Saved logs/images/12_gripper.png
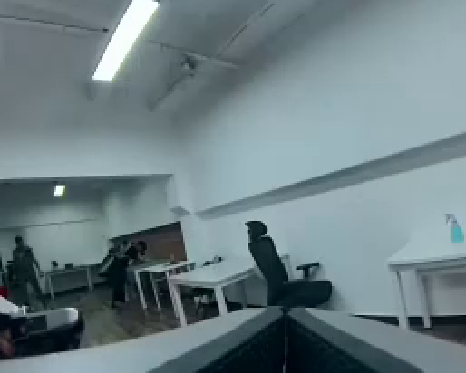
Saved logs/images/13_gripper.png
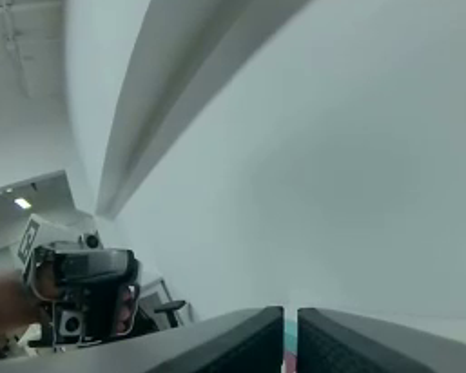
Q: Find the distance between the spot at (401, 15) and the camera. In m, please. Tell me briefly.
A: That's 0.26 m.
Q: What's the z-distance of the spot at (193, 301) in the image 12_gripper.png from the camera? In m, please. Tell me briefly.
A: That's 4.22 m.
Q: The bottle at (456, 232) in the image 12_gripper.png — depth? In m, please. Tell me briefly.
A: It's 1.38 m away.
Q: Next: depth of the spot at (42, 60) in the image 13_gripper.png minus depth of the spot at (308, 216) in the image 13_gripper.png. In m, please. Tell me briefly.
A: 1.97 m behind.
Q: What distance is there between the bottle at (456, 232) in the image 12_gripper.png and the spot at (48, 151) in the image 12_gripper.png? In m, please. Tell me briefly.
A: Close to 4.17 m.
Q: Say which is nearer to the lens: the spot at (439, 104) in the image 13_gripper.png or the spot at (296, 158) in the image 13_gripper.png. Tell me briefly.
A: The spot at (439, 104) in the image 13_gripper.png is in front.
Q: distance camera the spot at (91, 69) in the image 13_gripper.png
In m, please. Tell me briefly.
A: It's roughly 1.10 m from the lens.
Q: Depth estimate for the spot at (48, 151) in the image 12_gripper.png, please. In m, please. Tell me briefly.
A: The depth is 3.16 m.
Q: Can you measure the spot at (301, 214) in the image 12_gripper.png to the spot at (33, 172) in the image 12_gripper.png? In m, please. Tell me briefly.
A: Around 3.12 m.
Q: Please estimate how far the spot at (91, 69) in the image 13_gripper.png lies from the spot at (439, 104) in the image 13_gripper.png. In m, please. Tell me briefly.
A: 1.27 m
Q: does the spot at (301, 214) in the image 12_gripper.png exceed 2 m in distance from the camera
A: Yes
